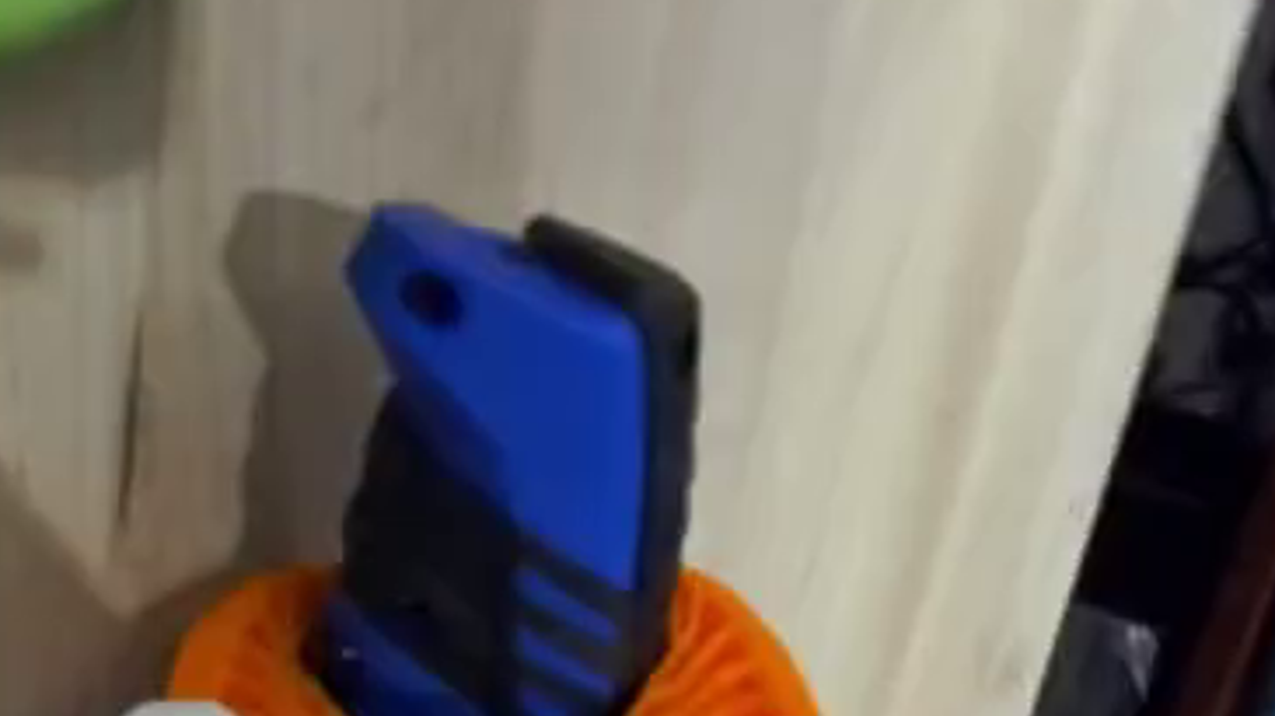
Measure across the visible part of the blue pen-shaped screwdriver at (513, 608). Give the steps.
Actual size ~ 4.4 cm
Endpoints: (335, 596), (666, 619)
Size in the image = sqrt((666 - 335)**2 + (619 - 596)**2) = 332 px
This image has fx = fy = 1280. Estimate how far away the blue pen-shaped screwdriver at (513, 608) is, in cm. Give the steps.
Distance from the camera = focal length * actual size / size in the image = 1280 * 4.4 / 332 = 17.0 cm
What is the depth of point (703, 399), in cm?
25.1
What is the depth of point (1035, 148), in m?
0.30
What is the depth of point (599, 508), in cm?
15.5
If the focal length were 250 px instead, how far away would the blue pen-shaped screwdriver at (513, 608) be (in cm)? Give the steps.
Distance from the camera = focal length * actual size / size in the image = 250 * 4.4 / 332 = 3.3 cm
